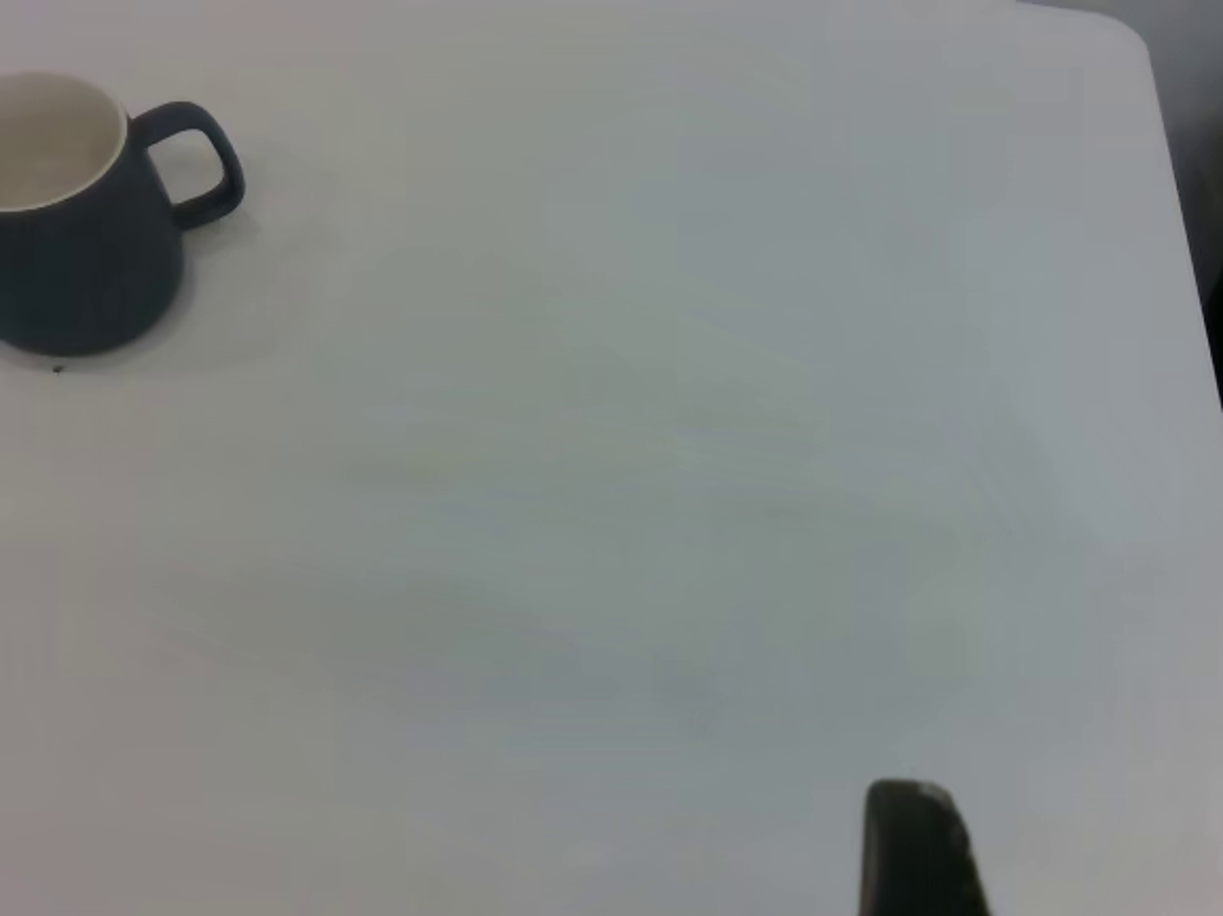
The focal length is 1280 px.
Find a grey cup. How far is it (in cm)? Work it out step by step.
Position in the image: (85, 231)
Endpoints: (122, 108), (122, 345)
Span in the image = 345 - 108 = 237 px
Physical span ≈ 9.8 cm
Distance from the camera = focal length * physical span / span in the image = 1280 * 9.8 / 237 = 52.9 cm
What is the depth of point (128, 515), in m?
0.506
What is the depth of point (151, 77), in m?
0.625
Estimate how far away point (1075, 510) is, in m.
0.549
